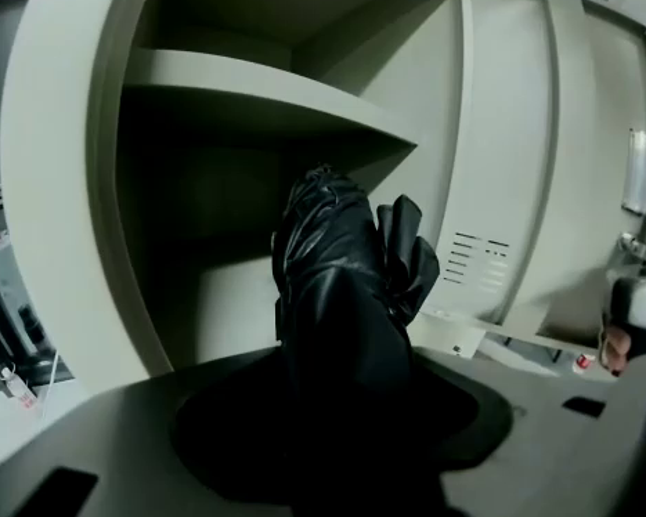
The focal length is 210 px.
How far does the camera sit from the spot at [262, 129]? 23.0 centimetres
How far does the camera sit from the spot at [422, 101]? 19.0 centimetres
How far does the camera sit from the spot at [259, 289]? 26.8 centimetres
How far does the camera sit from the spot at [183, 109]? 12.1 centimetres
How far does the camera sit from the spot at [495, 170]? 16.0 centimetres
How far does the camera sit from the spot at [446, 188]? 19.8 centimetres
